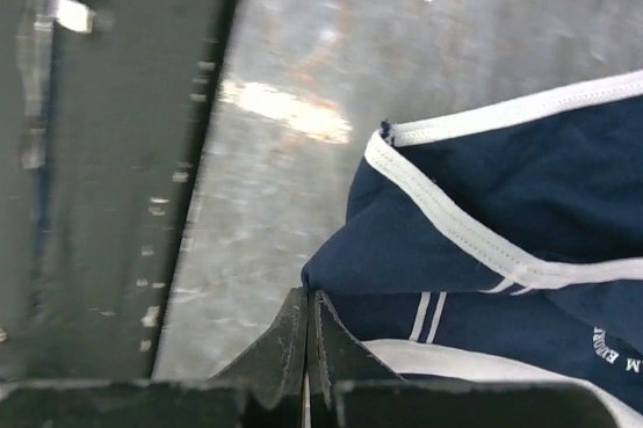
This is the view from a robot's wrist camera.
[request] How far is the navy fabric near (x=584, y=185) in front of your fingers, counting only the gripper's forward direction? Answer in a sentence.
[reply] For the fingertips to be even with the navy fabric near (x=584, y=185), the arm must advance 0.025 metres.
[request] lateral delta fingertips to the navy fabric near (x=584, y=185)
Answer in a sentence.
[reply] The TCP must translate sideways to align with the navy fabric near (x=584, y=185), by 0.087 metres to the right.
